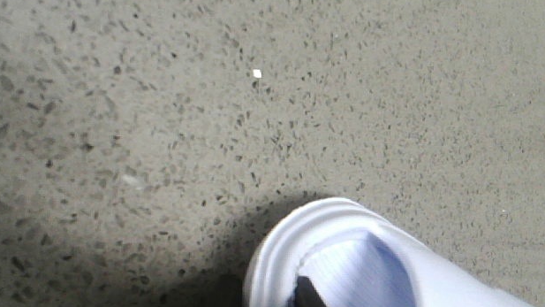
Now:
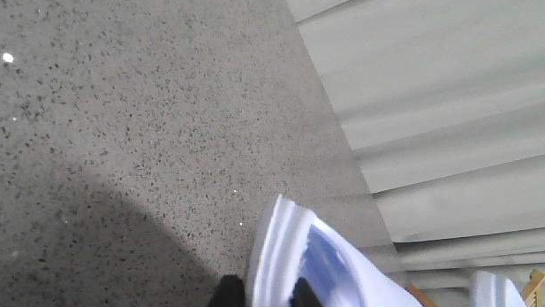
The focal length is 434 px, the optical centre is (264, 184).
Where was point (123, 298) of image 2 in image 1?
out of view
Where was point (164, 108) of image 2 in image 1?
[426, 108]
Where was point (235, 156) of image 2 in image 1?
[504, 160]
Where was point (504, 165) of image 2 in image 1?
out of view
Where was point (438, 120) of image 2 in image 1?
out of view
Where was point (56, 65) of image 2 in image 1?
[310, 74]
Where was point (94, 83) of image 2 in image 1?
[350, 90]
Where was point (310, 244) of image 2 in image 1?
moved
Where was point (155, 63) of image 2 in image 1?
[417, 46]
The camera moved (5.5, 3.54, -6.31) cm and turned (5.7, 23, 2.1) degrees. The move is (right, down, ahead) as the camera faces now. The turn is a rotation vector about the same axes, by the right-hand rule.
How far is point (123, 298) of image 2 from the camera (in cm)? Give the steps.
Match in image 1: out of view, so can't triangulate
Depth ≈ 23.4 cm
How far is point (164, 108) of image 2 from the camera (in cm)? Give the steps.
Match in image 1: (426, 108)
Lens distortion: small
With the camera's turn undone = (426, 108) rotated by (-5.7, -23, -2.1) degrees = (242, 153)
Shift in x = 242 - 164 = 78 px
Pixels from centre = 242 - 264 = -22 px
Depth = (focal length × move right - pixels from centre × move ahead) / shift = (434 × 5.5 - (-22) × (-6.31)) / 78 = (2387 - 138.82) / 78 = 2248.18 / 78 = 28.8 cm
